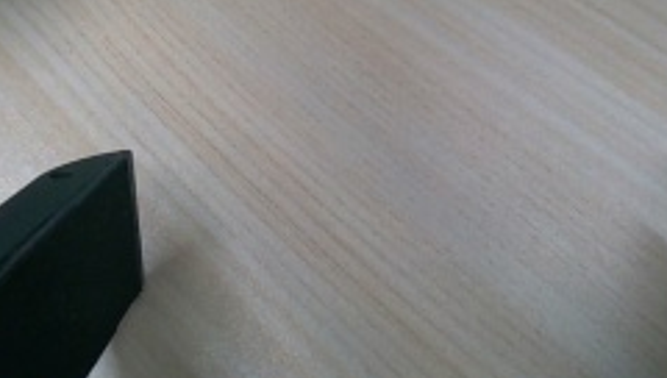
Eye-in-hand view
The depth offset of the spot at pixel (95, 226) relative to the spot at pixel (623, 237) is -2.9cm.
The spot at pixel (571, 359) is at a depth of 9.6cm.
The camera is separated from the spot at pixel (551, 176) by 10.7cm.
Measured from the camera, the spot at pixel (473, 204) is 10.5cm away.
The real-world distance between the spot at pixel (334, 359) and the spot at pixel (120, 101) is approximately 6.2cm.
